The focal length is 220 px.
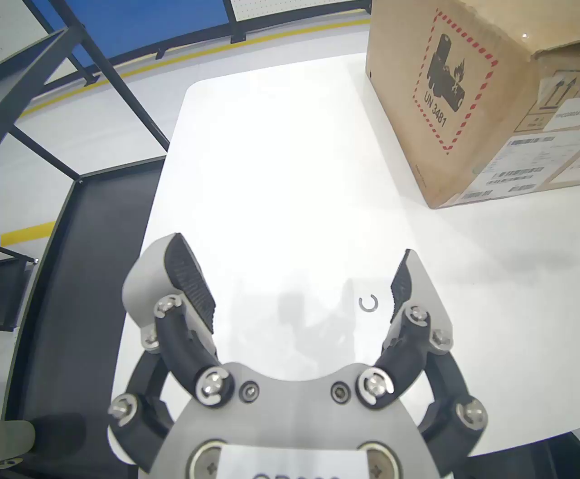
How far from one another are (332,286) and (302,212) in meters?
0.097

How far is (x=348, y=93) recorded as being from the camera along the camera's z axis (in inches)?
13.93

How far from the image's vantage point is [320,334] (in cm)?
20.5

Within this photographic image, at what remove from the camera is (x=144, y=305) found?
80mm

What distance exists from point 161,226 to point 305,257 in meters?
0.200

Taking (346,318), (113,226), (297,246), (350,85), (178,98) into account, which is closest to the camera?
(346,318)

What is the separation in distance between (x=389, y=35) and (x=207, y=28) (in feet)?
7.522

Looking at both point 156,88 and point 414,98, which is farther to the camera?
point 156,88

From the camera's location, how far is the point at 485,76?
13.6cm

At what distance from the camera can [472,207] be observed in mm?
242

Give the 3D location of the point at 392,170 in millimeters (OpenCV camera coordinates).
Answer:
(125, -89, 278)

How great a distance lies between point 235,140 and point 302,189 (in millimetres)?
151

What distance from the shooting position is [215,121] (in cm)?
36.8

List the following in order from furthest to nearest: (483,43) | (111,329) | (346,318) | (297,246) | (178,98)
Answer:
(178,98), (111,329), (297,246), (346,318), (483,43)

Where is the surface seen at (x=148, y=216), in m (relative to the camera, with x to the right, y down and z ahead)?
(-0.400, -0.061, 0.574)

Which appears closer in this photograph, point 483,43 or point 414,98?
point 483,43

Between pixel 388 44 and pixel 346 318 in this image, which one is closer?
pixel 346 318

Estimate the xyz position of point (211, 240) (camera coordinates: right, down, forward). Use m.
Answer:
(-0.104, 0.001, 0.267)

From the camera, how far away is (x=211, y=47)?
5.912ft

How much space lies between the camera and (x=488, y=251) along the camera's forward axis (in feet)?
0.720

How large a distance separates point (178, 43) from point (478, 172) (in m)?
2.600

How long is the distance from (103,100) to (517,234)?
2.593 metres

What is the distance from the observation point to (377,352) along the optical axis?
19.3 centimetres
